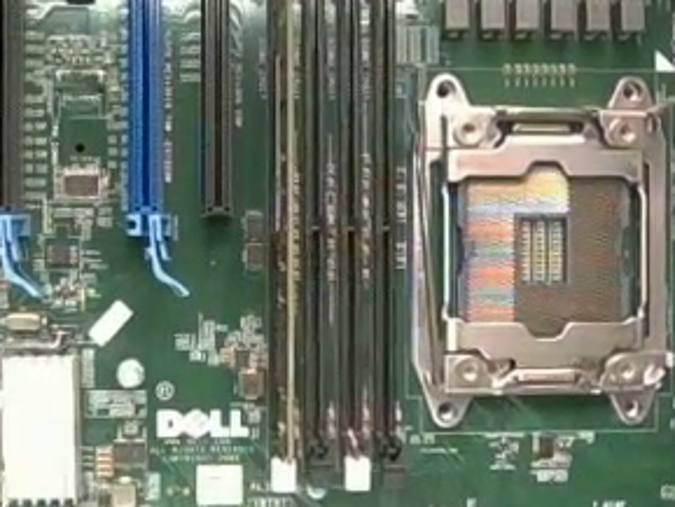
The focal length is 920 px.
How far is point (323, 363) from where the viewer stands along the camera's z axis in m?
0.27

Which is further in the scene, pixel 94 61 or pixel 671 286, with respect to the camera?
pixel 671 286

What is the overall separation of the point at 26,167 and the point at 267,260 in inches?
2.95

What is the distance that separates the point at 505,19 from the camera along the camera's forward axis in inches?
10.81

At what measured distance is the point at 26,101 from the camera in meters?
0.26

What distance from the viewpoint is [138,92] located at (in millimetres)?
255

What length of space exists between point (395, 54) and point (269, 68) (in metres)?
0.04

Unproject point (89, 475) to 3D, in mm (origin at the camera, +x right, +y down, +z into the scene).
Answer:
(-72, 64, 262)

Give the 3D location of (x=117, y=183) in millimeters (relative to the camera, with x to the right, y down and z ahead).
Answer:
(-64, -20, 263)

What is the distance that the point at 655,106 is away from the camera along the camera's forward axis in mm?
278

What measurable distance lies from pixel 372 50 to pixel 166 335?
10.2 centimetres

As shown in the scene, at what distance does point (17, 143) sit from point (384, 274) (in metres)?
0.11

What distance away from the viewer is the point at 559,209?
10.89 inches

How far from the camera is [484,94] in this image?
27.6 cm

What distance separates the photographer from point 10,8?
25.5 centimetres

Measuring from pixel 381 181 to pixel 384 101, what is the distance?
0.076 feet

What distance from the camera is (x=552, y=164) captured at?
27.6 centimetres

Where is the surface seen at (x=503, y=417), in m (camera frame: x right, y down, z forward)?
(0.048, 0.048, 0.278)
